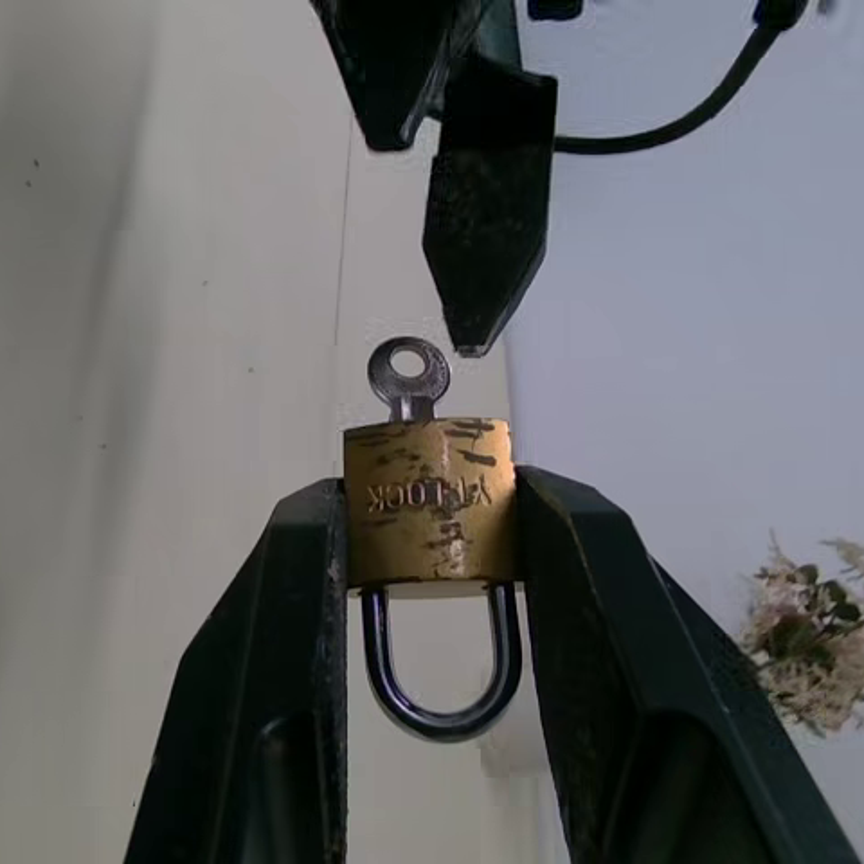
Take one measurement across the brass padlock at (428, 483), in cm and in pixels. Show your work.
Physical size: about 5.7 cm
Endpoints: (423, 340), (439, 741)
Size in the image = sqrt((439 - 423)^2 + (741 - 340)^2) = 401 px
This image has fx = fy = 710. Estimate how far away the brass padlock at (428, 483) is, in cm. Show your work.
Depth = focal length * physical size / size in the image = 710 * 5.7 / 401 = 10.1 cm
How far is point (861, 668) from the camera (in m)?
0.565
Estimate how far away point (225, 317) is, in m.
0.278
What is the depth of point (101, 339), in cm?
24.0
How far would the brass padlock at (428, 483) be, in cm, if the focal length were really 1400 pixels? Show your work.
Depth = focal length * physical size / size in the image = 1400 * 5.7 / 401 = 19.9 cm
